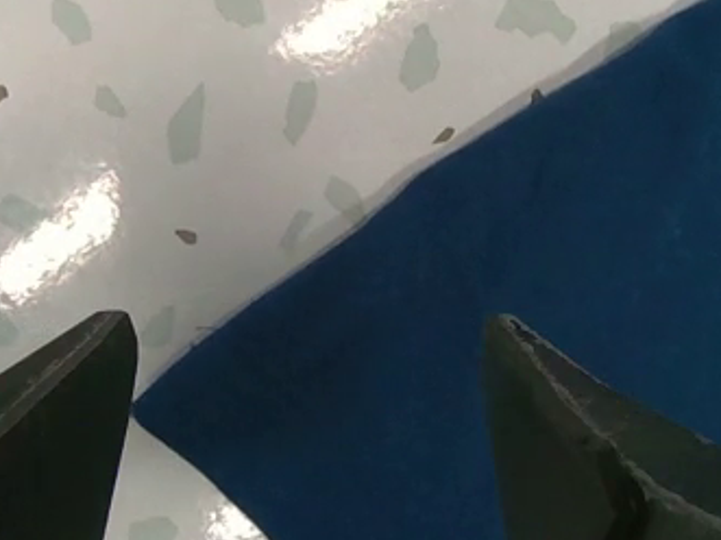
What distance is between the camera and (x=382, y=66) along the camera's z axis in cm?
19.5

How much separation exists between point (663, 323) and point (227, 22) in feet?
0.425

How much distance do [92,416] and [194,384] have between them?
0.076 meters

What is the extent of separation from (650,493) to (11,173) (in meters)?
0.161

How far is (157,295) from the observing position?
0.200m

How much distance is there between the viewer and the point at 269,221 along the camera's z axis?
0.200m

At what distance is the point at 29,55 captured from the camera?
0.186 meters

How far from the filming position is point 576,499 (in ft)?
0.305

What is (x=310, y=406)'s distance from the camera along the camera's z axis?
0.207m

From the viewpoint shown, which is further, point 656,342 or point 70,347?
point 656,342

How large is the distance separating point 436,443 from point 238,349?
0.179ft

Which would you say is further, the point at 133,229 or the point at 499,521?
the point at 499,521

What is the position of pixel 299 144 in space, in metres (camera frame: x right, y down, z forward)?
(-0.014, -0.029, 0.197)

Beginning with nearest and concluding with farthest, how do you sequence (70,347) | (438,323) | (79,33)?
(70,347) < (79,33) < (438,323)

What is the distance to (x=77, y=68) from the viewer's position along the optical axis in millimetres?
188

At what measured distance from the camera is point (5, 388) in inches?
4.17

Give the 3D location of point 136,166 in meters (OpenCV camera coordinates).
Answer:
(-0.052, -0.024, 0.193)

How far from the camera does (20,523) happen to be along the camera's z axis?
3.87 inches

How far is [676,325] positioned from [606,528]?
0.145m

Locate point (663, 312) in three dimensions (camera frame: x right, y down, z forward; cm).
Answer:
(7.6, 1.0, 21.4)

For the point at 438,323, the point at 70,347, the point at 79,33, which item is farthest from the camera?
the point at 438,323

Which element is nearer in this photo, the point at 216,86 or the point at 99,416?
the point at 99,416

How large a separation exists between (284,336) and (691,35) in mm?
121
